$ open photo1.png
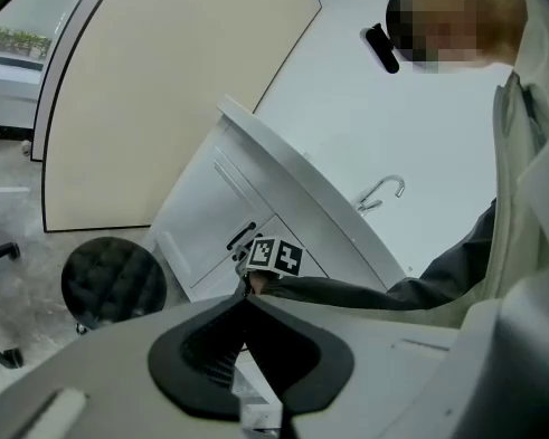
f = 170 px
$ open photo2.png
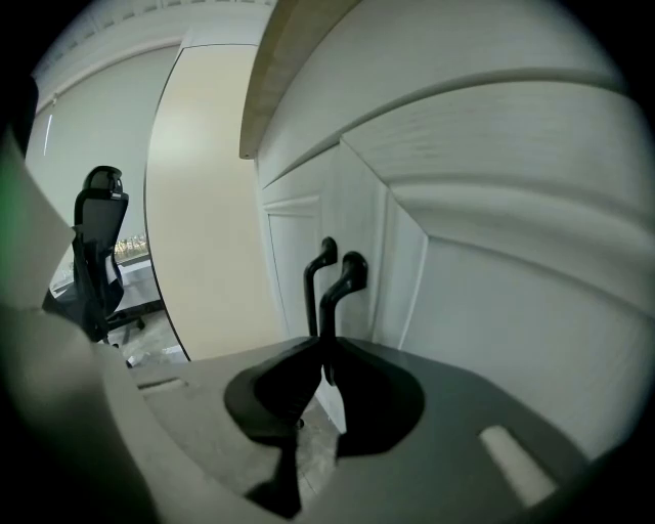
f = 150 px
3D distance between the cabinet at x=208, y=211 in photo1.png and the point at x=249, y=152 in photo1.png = 22.8 centimetres
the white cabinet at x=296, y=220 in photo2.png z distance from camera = 15.8 centimetres
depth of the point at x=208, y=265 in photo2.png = 43.3 centimetres
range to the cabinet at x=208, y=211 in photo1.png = 50.9 centimetres
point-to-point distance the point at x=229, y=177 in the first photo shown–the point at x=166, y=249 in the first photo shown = 43.7 centimetres
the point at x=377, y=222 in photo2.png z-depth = 6.2 centimetres
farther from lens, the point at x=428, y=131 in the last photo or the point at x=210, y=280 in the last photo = the point at x=210, y=280 in the last photo
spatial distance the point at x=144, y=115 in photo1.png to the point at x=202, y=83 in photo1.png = 29.3 centimetres
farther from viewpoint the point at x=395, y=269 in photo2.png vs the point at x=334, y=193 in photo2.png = the point at x=334, y=193 in photo2.png
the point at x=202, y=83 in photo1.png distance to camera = 56.5 centimetres
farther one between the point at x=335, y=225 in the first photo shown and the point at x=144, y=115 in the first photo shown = the point at x=144, y=115 in the first photo shown
